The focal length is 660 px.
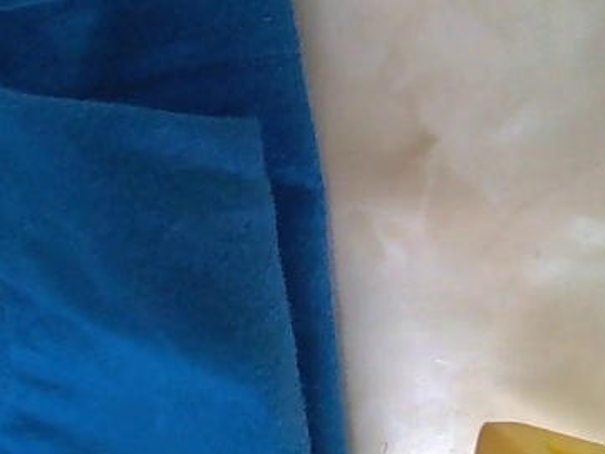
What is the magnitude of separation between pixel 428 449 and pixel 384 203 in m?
0.043

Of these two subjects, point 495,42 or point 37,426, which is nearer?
point 495,42

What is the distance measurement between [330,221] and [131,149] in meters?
0.036

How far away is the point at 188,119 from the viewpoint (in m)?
0.103

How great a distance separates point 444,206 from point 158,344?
0.052 metres

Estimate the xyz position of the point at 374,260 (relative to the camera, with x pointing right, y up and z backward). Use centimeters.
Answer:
(1.2, -0.6, -11.4)

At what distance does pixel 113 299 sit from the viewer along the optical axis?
0.109 metres

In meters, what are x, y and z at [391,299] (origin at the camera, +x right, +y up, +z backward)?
(0.015, -0.012, -0.114)

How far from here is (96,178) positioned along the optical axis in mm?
103

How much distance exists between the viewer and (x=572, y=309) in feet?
0.339

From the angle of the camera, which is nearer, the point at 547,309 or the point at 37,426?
the point at 547,309

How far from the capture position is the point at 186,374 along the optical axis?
0.112 metres

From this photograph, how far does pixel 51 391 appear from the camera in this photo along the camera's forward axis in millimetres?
126

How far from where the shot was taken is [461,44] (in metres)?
0.102

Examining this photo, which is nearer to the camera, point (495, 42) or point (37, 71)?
point (495, 42)

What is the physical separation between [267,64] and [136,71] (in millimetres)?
25

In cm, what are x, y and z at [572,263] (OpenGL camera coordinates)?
(3.9, -0.5, -10.2)

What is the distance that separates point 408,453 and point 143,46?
86 millimetres

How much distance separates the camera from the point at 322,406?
119 mm

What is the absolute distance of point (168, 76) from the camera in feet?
0.377

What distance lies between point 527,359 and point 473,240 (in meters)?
0.020
